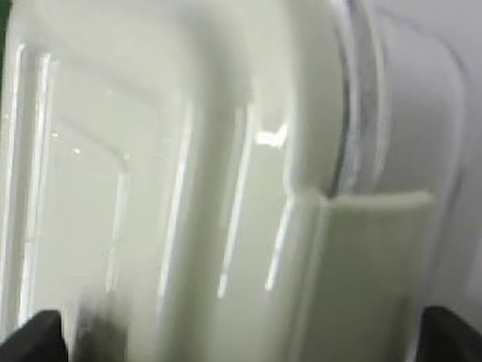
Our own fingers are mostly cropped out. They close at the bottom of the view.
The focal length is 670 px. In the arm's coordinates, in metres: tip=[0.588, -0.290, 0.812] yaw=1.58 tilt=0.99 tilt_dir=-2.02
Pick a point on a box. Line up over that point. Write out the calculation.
Box: pixel (202, 227)
Going straight down, the gripper lands at: (239, 355)
Gap right in the picture ~ 0.020 m (as if seen from straight overhead; perspective puts the point's pixel left of the landing spot)
Gap up in the picture ~ 0.026 m
Picture right, in the arm's axes = (cos(yaw), sin(yaw)) = (cos(1.58), sin(1.58)) = (-0.009, 1.000)
Picture up, in the arm's axes = (-sin(yaw), cos(yaw)) = (-1.000, -0.009)
Move = gap right * picture right + gap up * picture up = 0.020 * (-0.009, 1.000) + 0.026 * (-1.000, -0.009) = (-0.026, 0.020) m
New position = tip + move = (0.588, -0.290) + (-0.026, 0.020) = (0.562, -0.270) m
Length of the move = sqrt((-0.026)**2 + 0.020**2) = 0.033 m
Lined up to begin with (within 0.02 m)? 0.033 >= 0.02, so no
